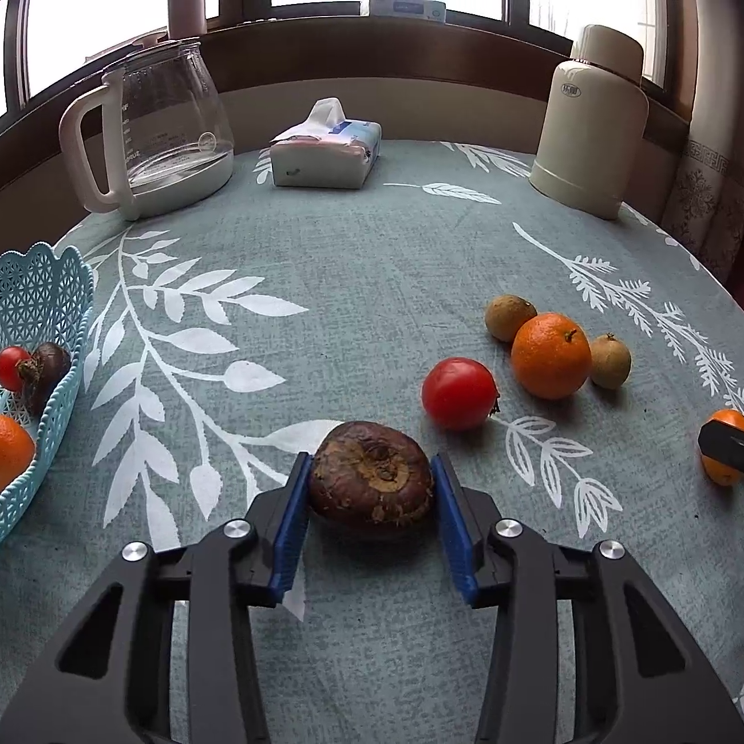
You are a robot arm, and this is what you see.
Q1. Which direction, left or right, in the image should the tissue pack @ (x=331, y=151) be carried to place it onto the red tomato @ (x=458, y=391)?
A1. right

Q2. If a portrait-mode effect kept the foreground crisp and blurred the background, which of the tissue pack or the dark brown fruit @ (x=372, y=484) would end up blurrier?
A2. the tissue pack

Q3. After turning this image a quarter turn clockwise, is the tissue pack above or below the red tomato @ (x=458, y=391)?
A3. above

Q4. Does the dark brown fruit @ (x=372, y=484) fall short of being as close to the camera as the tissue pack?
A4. no

